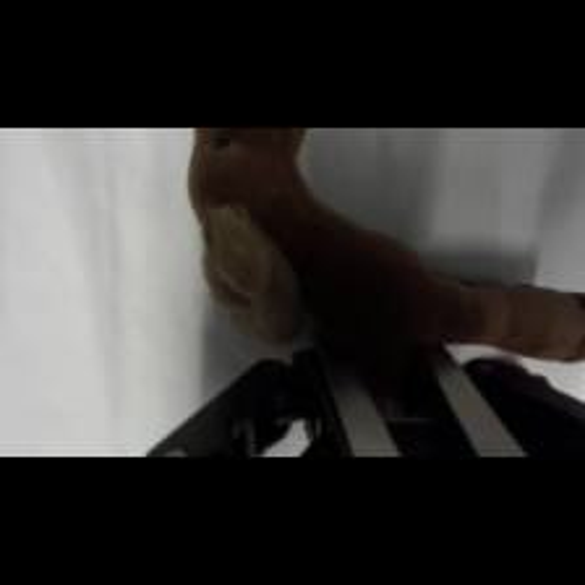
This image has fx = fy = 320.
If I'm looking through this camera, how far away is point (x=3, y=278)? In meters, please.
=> 0.16 meters
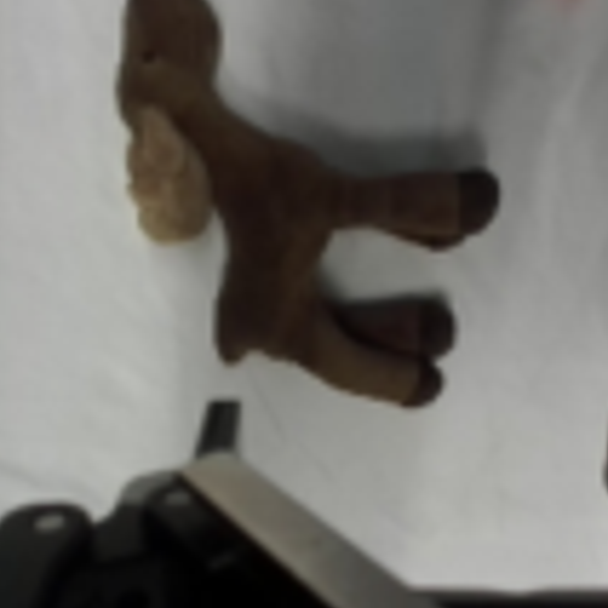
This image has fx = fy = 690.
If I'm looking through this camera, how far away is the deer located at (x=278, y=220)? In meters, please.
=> 0.31 meters
